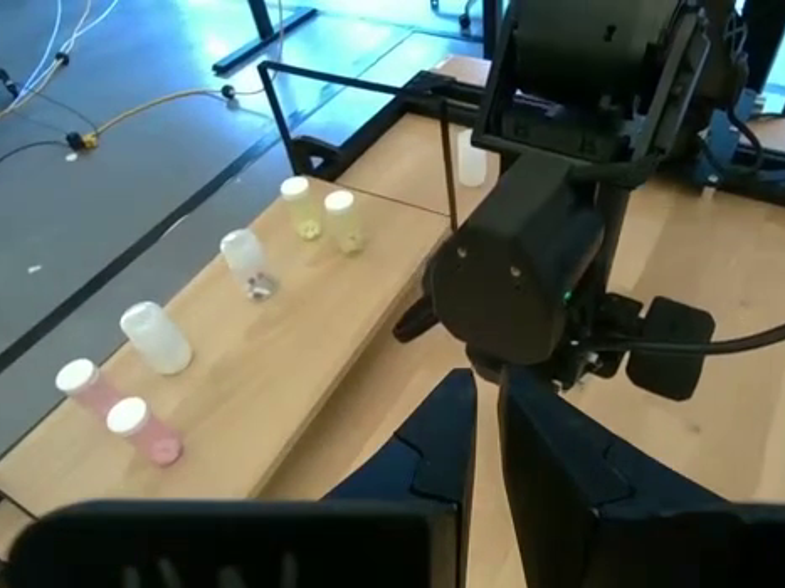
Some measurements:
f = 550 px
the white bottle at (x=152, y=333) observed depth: 42.9 centimeters
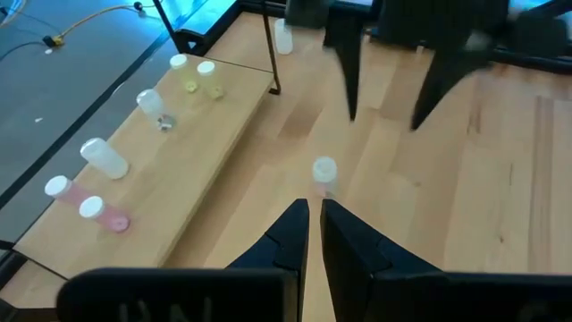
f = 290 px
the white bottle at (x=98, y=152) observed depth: 37.7 centimeters
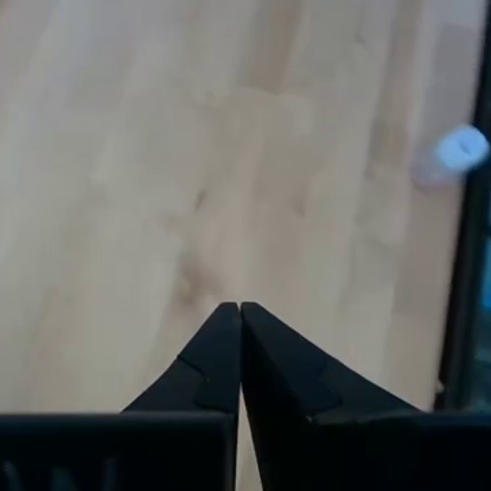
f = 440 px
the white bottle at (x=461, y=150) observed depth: 35.6 centimeters
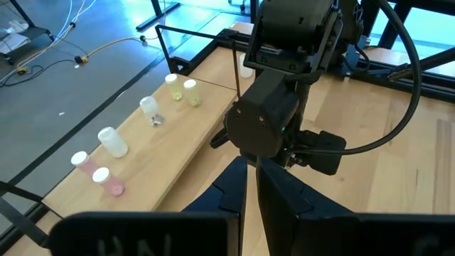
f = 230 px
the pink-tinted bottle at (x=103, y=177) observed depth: 36.6 centimeters
